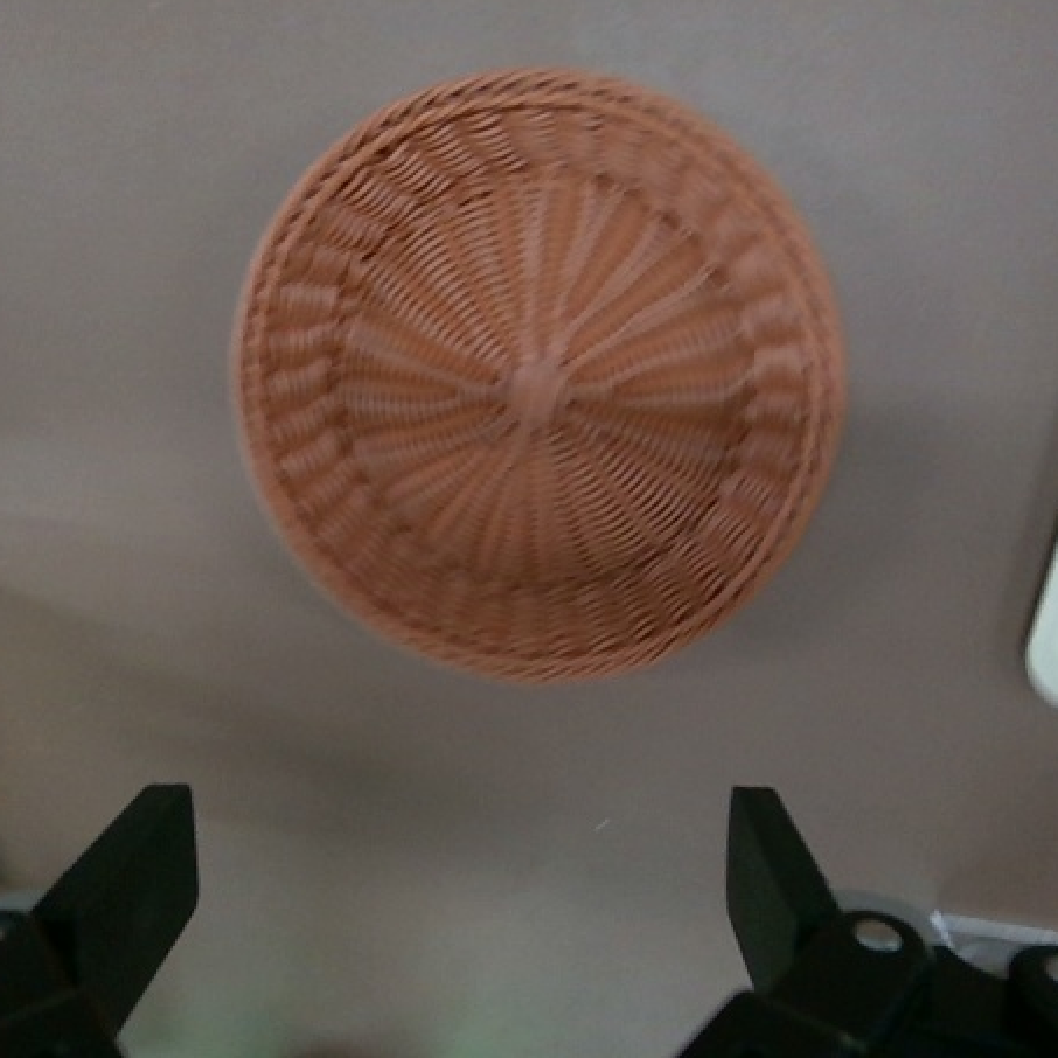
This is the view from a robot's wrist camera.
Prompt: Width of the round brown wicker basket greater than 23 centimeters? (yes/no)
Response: yes

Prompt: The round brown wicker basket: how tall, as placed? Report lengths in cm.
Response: about 5.8 centimeters

